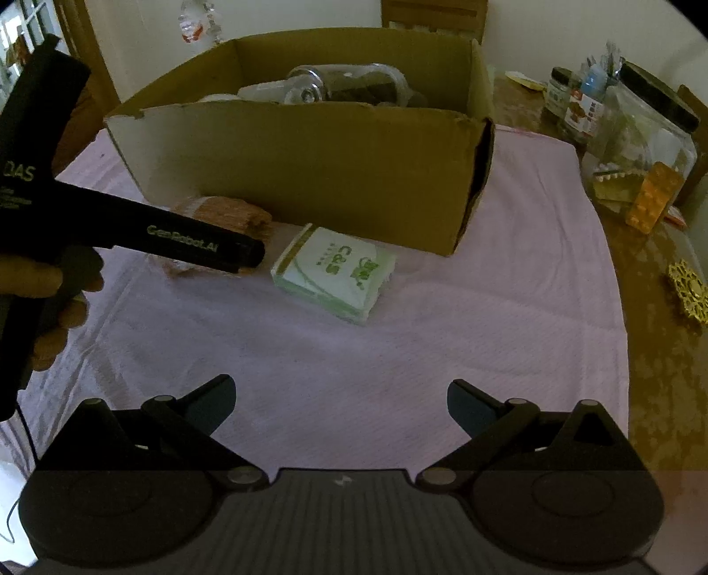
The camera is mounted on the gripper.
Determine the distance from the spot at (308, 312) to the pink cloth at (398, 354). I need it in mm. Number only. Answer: 59
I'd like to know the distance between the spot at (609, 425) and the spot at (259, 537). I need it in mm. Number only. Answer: 88
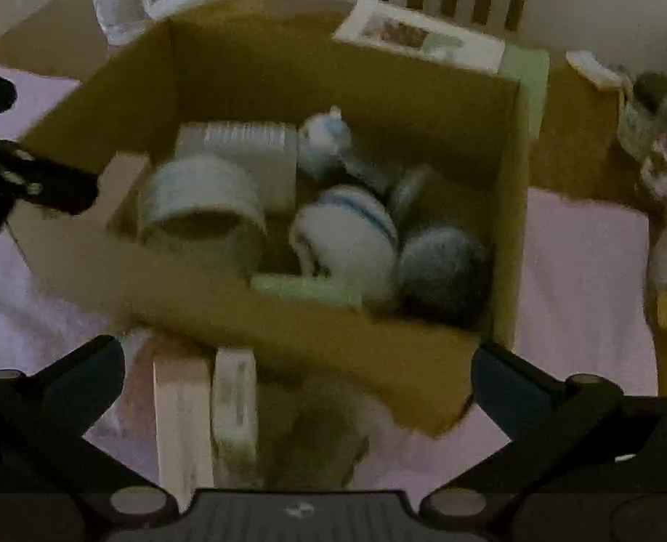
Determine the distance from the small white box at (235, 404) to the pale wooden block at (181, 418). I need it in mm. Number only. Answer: 26
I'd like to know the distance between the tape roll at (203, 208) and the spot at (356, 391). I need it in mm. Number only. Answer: 128
